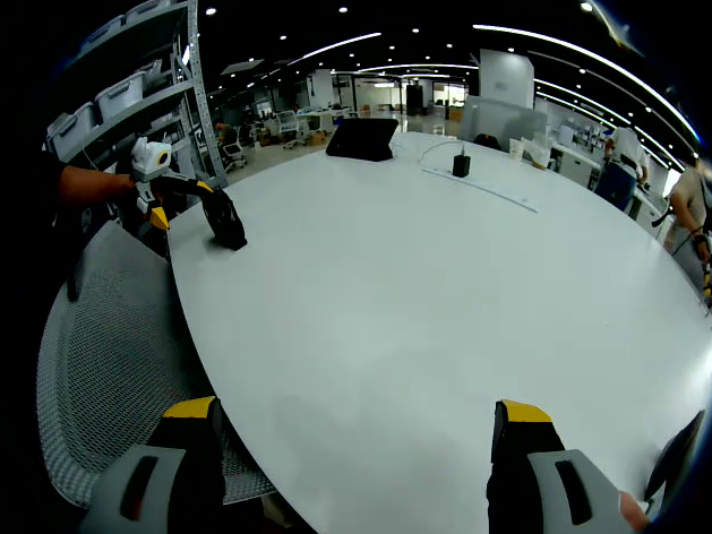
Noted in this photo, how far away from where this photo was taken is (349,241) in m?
0.325

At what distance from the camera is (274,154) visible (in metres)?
3.466

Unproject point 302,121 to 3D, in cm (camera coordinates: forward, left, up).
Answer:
(358.9, 92.8, 257.5)

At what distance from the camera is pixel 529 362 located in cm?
16.8

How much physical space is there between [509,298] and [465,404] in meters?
0.137

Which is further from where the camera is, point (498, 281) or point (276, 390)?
point (498, 281)

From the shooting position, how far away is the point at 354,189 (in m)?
0.463

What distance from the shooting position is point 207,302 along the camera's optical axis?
259mm

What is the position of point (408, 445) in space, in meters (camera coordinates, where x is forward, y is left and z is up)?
(0.134, -0.038, -0.127)

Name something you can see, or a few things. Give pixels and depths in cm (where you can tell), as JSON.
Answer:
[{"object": "mesh chair", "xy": [108, 337]}, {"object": "tape measure", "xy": [228, 221], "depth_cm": 33.6}]

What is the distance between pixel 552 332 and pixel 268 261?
35.8 cm

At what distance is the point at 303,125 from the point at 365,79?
2267mm

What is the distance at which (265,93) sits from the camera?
419.9cm

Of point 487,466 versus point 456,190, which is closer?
point 487,466

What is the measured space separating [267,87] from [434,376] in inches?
244.65

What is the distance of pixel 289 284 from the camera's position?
0.271 meters

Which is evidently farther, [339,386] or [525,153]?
[525,153]

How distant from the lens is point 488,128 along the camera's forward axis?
92.9cm
